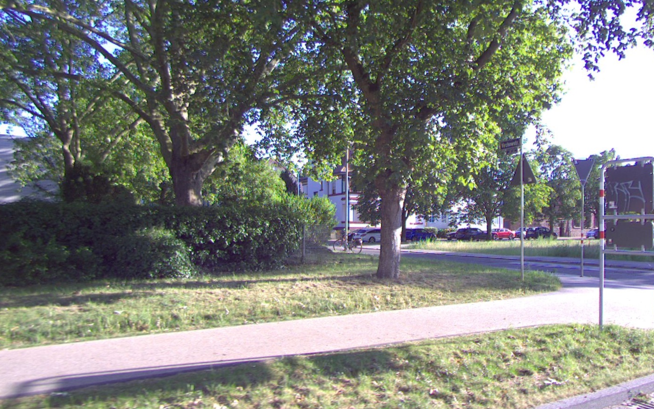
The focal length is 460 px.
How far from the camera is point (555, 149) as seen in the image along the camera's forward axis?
167 ft

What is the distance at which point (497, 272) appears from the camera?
1101 cm

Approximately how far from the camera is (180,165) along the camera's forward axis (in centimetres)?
1761

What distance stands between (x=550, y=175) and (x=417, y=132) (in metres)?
48.1

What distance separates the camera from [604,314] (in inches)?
281

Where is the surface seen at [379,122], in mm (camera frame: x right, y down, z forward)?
(1149, -1714, 10022)

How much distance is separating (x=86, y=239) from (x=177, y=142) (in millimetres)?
8051

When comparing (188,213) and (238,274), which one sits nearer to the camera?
(238,274)

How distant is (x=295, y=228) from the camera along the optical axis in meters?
12.1

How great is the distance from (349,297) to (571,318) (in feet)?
11.3

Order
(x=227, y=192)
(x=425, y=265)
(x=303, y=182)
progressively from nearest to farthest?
(x=425, y=265)
(x=227, y=192)
(x=303, y=182)

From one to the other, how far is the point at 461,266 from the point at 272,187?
11142mm

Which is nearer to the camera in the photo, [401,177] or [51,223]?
[401,177]

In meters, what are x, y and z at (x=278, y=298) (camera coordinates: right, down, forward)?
(-0.78, 1.46, 7.43)

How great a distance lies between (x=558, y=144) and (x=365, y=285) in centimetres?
5007

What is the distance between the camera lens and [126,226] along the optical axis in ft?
31.8

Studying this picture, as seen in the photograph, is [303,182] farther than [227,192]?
Yes

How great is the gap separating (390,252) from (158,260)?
15.6 feet

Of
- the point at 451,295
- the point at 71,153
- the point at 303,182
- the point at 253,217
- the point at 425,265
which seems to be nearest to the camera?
the point at 451,295

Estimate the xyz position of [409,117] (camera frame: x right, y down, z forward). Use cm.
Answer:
(162, -165, 904)

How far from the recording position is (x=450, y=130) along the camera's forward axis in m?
8.81

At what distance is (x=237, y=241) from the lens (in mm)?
11463

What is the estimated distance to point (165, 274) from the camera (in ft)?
30.6
